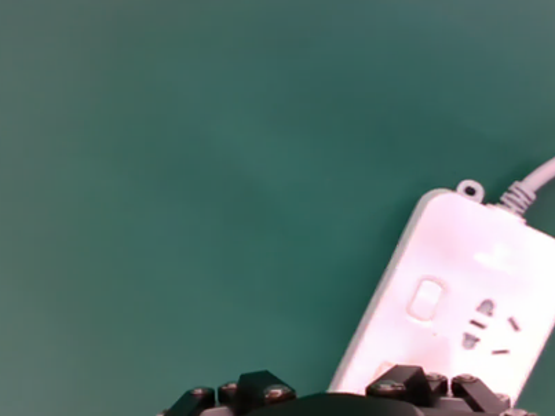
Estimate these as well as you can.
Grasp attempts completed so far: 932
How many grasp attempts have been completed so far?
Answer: 932 grasp attempts
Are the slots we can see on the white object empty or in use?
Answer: The slots in view are empty.
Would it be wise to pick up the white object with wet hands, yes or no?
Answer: No
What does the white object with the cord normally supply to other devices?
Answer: Electricity
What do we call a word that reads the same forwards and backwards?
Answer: It is called a palindrome.
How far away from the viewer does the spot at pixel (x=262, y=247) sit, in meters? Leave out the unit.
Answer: 0.302
